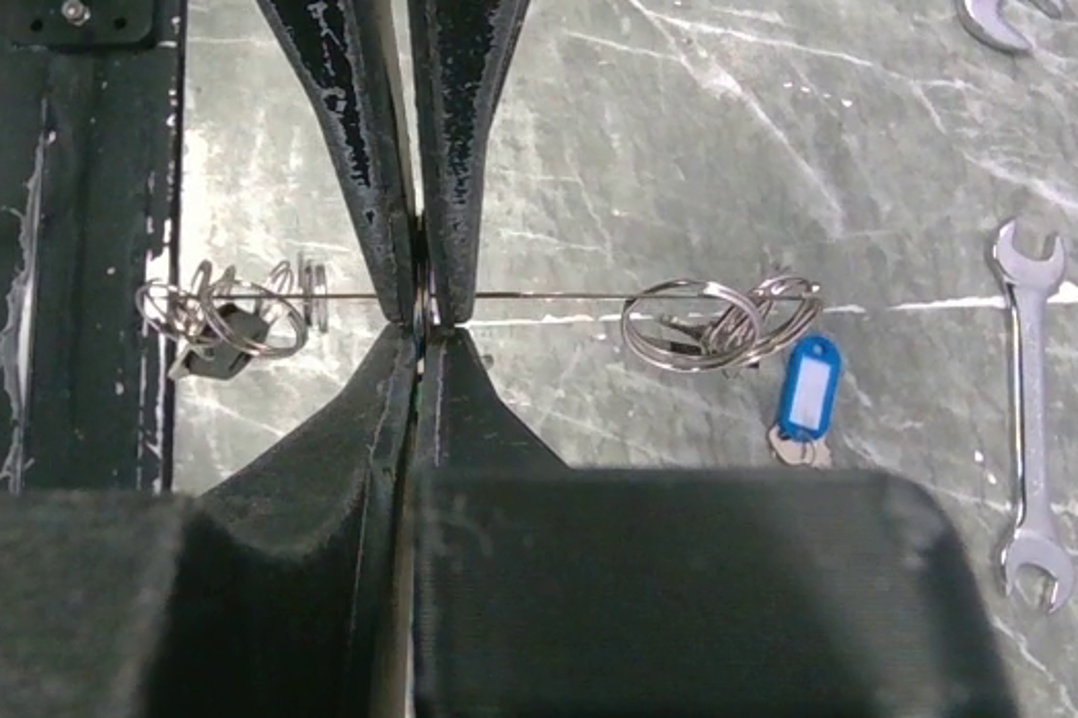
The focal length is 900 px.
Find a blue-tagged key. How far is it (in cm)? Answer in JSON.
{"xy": [815, 363], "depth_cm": 40.2}
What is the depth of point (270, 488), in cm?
8.0
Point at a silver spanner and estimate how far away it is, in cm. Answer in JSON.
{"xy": [1033, 274], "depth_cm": 41.3}
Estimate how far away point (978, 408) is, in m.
0.403
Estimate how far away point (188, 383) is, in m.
0.402
